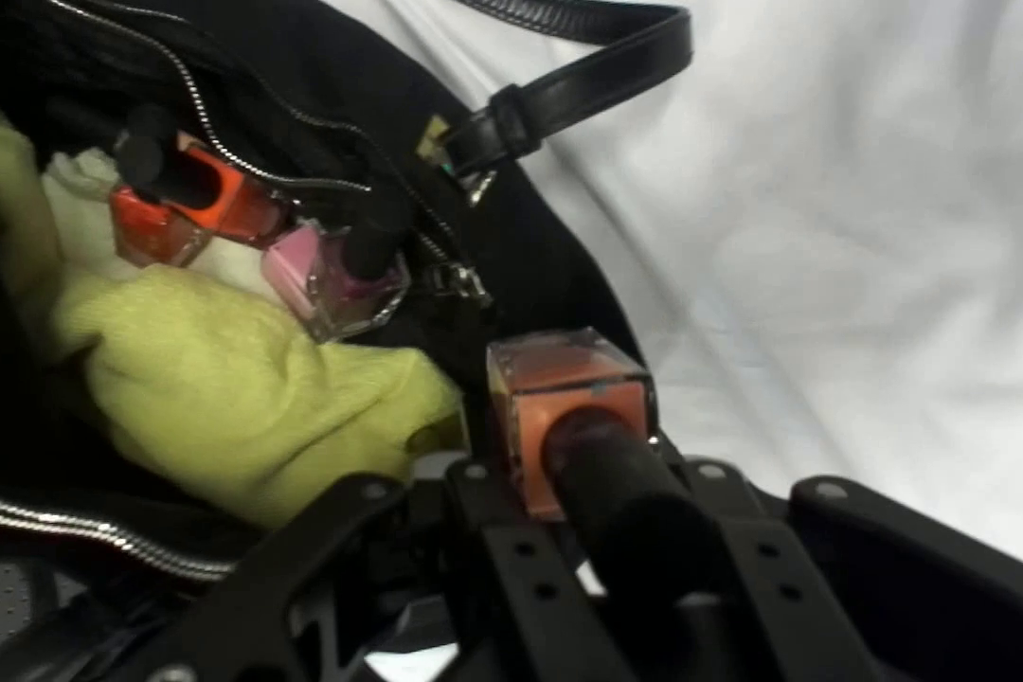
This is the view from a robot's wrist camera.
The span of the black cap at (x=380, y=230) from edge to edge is 2cm.
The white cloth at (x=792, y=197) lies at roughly 27cm from the camera.
